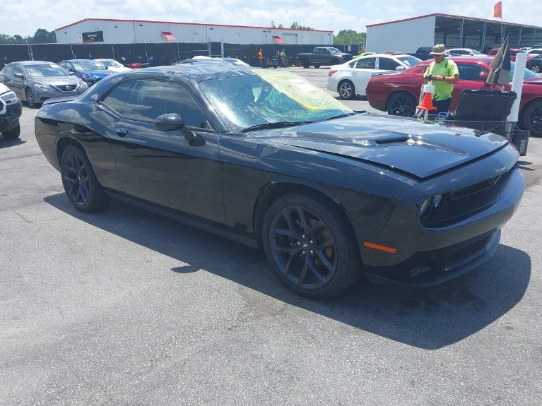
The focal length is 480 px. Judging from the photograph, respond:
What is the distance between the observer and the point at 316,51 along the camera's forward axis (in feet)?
133

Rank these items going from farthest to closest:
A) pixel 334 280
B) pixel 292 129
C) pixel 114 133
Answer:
pixel 114 133, pixel 292 129, pixel 334 280

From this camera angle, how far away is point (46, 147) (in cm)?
565

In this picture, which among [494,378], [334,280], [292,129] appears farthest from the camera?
[292,129]

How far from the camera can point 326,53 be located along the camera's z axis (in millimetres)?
39816

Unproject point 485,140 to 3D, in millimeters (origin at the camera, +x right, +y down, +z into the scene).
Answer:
(1590, -467, 3579)

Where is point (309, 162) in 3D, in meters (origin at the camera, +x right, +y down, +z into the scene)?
(0.25, -0.26, 3.10)

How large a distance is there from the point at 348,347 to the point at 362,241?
0.61 m

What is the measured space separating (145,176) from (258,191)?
137 centimetres

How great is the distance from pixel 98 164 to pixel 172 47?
35.9 m

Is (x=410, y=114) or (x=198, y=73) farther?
(x=410, y=114)

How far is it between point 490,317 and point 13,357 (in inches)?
113

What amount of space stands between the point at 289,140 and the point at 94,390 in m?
1.96

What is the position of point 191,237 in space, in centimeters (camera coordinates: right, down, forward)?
(-74, 32, 455)

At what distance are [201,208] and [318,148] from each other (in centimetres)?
119

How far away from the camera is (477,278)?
353cm

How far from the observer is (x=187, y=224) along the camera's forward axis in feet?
13.5

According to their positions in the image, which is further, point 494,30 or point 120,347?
point 494,30

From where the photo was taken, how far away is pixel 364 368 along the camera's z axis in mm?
2589

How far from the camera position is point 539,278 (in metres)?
3.52

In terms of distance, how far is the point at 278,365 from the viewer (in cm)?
265

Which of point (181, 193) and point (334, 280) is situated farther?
point (181, 193)

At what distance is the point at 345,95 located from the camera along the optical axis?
1615cm
